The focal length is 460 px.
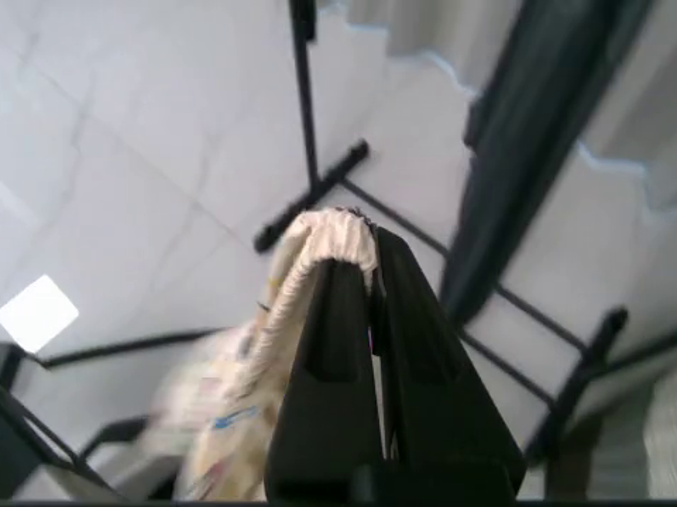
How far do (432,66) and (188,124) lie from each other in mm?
722

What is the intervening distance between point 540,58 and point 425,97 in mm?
1038

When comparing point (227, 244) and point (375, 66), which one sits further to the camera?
point (375, 66)

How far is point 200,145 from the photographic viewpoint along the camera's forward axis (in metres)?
1.214

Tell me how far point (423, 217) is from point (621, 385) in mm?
526

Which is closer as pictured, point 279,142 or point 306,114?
point 306,114

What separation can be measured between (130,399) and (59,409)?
148 millimetres

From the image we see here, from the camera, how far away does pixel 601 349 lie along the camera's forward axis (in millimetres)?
942

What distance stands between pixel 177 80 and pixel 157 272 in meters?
0.617

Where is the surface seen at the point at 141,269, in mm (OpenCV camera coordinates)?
(-461, 38, 1054)

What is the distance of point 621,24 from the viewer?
0.854 feet

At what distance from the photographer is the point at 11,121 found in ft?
4.095

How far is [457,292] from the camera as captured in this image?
1.783 ft

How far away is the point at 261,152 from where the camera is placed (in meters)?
1.205

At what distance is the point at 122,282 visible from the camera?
1039 millimetres

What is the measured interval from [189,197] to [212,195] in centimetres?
5.7

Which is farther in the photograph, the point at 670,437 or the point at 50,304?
the point at 50,304

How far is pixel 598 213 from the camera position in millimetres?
1116

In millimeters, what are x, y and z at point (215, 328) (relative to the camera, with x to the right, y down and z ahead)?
(-272, 165, 997)

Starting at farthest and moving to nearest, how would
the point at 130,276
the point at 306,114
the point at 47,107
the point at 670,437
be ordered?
the point at 47,107 → the point at 130,276 → the point at 306,114 → the point at 670,437

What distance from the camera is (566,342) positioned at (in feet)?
3.178

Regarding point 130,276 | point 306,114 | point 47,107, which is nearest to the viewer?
point 306,114

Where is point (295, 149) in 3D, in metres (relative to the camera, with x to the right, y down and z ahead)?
(-0.115, -0.274, 1.207)
